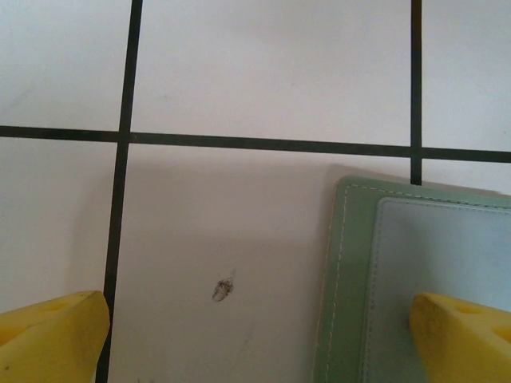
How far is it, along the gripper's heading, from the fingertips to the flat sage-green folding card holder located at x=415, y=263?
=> That'd be 1.3 cm.
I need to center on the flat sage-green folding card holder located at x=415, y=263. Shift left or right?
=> Right, as far as I can tell.
